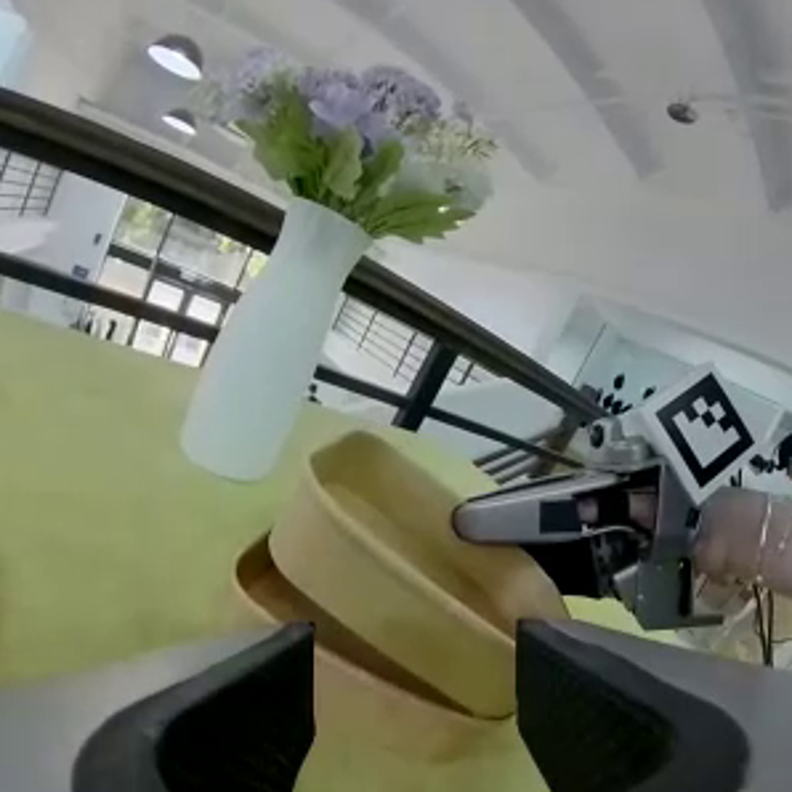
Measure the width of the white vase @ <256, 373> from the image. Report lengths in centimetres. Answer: About 7.9 cm.
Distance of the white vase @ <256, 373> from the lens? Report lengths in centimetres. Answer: About 30.8 cm.
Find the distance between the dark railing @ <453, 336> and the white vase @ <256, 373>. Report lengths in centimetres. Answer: About 61.4 cm.
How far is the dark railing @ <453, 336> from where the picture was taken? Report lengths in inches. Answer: About 34.1 in.
